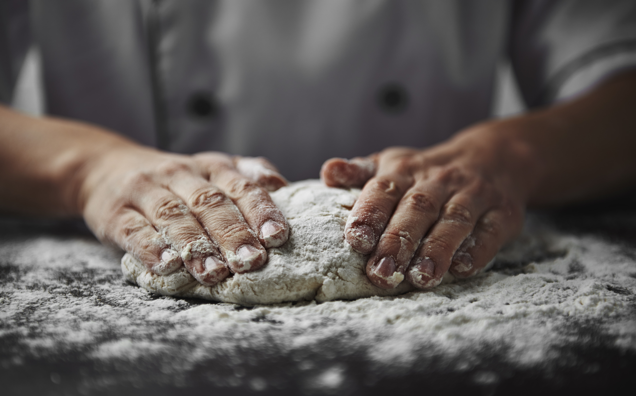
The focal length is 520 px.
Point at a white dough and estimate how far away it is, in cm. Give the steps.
Position in the image: (289, 261)
Edge pixels: (129, 279), (348, 243)
Span in the image = sqrt((348 - 129)^2 + (279 - 243)^2) = 222 px
Real span ≈ 17.0 cm
Distance = focal length * real span / span in the image = 520 * 17.0 / 222 = 39.8 cm
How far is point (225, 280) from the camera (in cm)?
39.0
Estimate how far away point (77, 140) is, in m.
0.558
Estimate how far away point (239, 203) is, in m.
0.421
